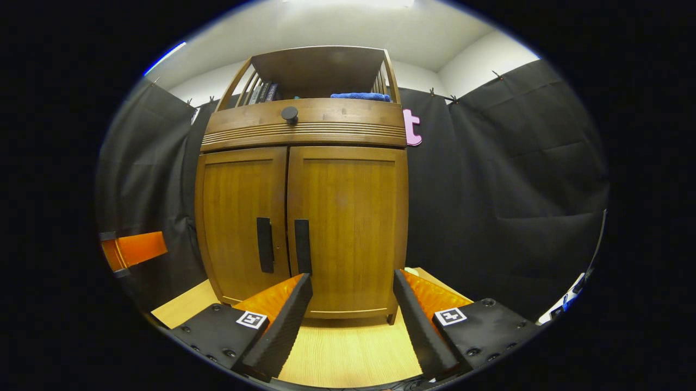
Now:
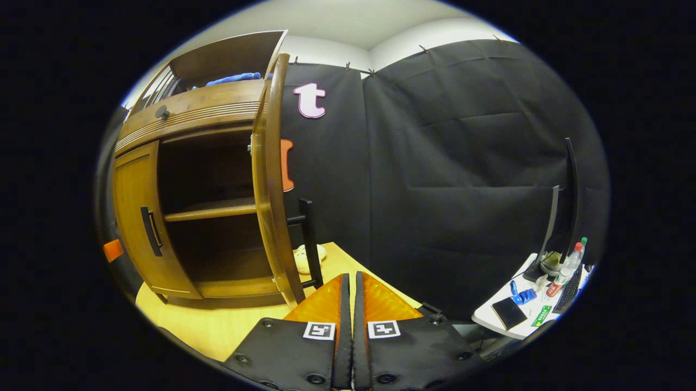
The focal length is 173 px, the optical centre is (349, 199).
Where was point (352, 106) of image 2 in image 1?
[444, 134]
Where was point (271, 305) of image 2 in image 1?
[369, 326]
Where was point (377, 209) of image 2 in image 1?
[466, 239]
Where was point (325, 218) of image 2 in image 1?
[418, 244]
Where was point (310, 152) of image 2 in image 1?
[411, 180]
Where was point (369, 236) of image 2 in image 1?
[454, 265]
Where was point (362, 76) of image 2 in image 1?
[446, 103]
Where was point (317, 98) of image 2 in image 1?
[413, 125]
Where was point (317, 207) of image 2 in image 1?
[413, 235]
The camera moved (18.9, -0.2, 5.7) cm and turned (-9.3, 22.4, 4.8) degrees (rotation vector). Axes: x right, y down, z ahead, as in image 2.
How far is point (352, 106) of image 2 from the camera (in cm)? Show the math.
Same point in image 1: (444, 134)
Lens distortion: too large to triangulate
Estimated depth ≈ 107.5 cm
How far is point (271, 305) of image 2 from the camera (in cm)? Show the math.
Same point in image 1: (369, 326)
Lens distortion: too large to triangulate
Estimated depth ≈ 44.8 cm
